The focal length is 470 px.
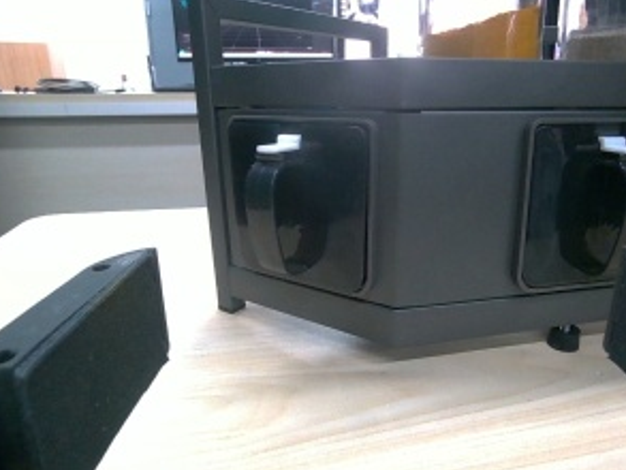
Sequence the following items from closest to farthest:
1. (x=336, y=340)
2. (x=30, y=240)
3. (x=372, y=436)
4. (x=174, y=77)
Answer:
(x=372, y=436) < (x=336, y=340) < (x=30, y=240) < (x=174, y=77)

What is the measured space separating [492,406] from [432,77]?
13.9 centimetres

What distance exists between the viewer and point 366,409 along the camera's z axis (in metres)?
0.194

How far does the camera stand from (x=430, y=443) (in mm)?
174

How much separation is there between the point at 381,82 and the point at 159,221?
344mm

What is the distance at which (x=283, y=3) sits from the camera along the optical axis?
1.814m

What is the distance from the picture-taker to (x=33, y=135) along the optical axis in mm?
1436

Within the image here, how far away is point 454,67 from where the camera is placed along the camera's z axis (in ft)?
0.597

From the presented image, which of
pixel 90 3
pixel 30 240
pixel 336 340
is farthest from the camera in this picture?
pixel 90 3

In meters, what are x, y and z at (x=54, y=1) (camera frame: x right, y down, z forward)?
(-1.634, -1.484, 3.015)

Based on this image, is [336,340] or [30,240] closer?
[336,340]

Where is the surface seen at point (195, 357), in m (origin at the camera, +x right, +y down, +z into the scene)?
(-0.058, 0.061, 0.234)

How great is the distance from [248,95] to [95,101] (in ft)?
4.616

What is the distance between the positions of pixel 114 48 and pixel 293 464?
3.474m

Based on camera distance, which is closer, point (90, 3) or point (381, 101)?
point (381, 101)

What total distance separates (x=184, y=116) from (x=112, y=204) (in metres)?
0.376

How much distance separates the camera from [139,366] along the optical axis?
0.086 m

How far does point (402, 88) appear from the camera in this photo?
17.8cm

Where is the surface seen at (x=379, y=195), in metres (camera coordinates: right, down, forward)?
(0.028, -0.017, 0.195)

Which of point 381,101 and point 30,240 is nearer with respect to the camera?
point 381,101

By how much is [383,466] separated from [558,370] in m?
0.110

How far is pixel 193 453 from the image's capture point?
0.172m

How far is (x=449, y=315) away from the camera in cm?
21.5
